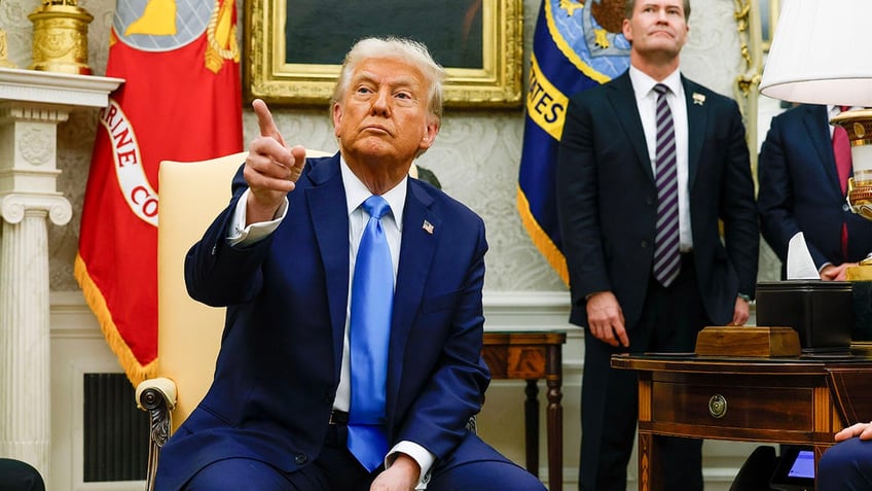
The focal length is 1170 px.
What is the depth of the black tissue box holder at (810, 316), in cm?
288.3
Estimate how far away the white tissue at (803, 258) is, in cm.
302.1
